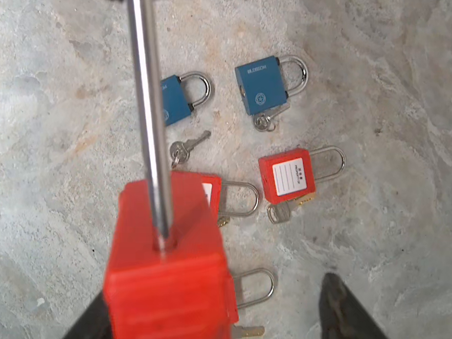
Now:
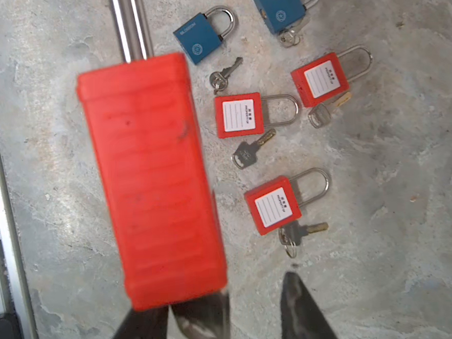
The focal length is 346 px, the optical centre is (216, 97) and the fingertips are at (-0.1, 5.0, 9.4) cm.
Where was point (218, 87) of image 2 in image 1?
[177, 160]
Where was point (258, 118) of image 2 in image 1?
[215, 203]
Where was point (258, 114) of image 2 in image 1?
[215, 198]
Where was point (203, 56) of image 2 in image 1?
[169, 123]
